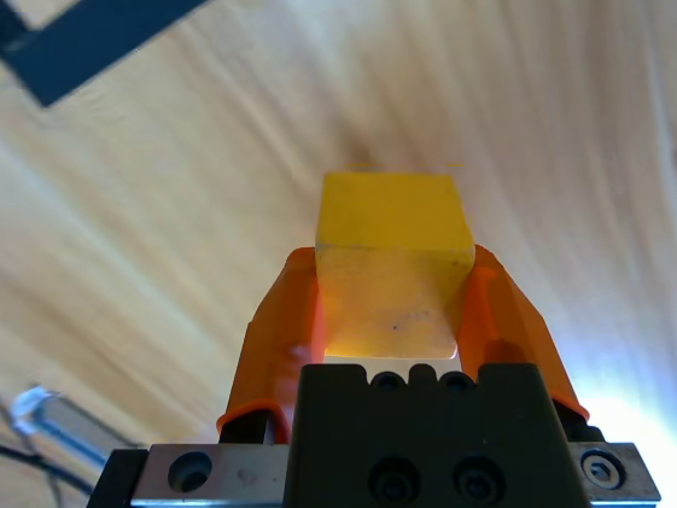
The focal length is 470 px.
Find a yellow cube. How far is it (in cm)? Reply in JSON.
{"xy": [395, 243], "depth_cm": 12.4}
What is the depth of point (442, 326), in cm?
13.7
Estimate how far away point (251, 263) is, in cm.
20.4
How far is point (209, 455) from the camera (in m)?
0.08
